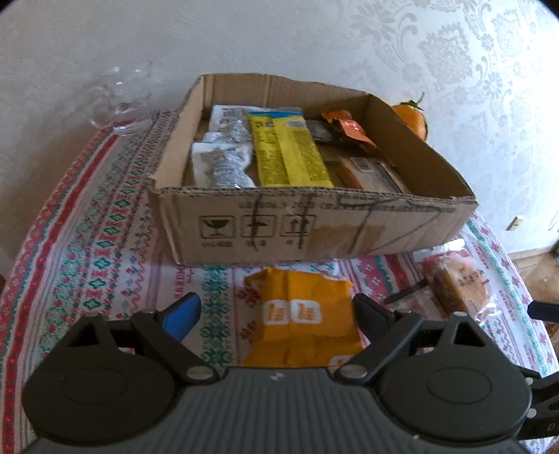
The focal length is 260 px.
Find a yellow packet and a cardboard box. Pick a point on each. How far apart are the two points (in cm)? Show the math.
Yellow packet: at (272, 174), depth ~ 22.8 cm
Cardboard box: at (259, 224), depth ~ 15.2 cm
Difference in the image plane ~ 4.8 cm
Depth difference = 22.8 - 15.2 = 7.6 cm
Distance = sqrt(difference in the image plane**2 + depth difference**2) = sqrt(4.8**2 + 7.6**2) = 9.0 cm
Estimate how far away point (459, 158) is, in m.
0.517
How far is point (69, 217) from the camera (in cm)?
19.3
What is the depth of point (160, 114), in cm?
35.6
